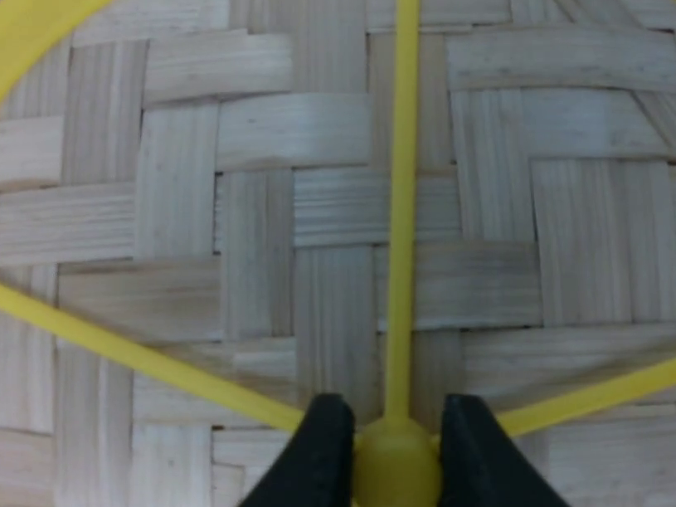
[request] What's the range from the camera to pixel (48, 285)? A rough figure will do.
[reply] 13cm.
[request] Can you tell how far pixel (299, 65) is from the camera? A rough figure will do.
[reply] 13cm.
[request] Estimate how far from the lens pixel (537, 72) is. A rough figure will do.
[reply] 13cm.
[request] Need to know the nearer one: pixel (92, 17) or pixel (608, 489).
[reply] Pixel (608, 489).
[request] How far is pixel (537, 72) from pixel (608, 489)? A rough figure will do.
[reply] 7cm.
